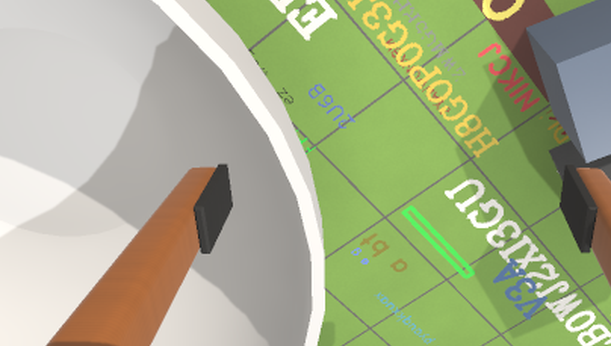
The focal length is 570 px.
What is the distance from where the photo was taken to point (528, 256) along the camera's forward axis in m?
0.214

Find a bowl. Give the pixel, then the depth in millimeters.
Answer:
[5, 163], 210 millimeters

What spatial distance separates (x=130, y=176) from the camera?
207mm

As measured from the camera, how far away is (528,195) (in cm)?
20.0

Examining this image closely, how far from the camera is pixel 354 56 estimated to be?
180 mm

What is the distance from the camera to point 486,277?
22.1 centimetres
